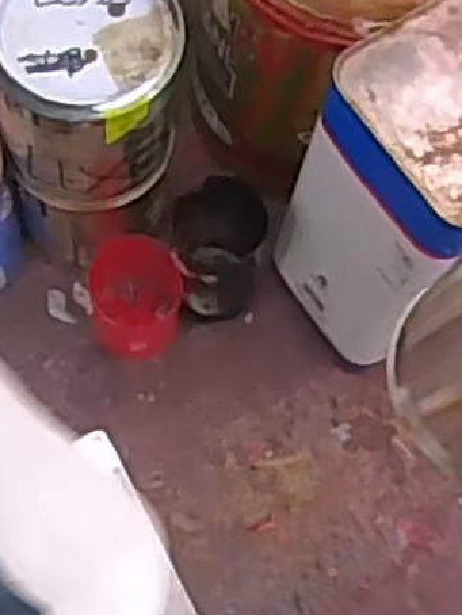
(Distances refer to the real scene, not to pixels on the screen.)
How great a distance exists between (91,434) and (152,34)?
264 mm

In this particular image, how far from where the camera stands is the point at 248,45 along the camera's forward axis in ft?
1.937

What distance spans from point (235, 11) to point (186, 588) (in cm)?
34.5

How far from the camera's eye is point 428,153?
472 millimetres

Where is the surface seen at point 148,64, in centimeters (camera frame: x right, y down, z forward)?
(-4.1, -12.1, 51.0)

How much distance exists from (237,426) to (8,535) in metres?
0.444

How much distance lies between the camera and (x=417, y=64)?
0.488 metres

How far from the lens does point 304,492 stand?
0.667 m

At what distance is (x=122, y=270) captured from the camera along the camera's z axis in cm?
66.4

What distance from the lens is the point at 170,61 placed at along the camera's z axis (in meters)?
0.511

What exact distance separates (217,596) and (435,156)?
31.5 centimetres

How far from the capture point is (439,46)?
49.1 centimetres

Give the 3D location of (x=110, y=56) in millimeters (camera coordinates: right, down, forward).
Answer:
(-61, -126, 514)

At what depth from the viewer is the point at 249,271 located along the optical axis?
69.2 cm

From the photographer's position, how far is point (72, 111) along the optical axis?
49.5 centimetres

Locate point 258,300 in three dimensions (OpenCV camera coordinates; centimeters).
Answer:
(1.8, -0.5, 69.9)

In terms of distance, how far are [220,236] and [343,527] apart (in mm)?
199
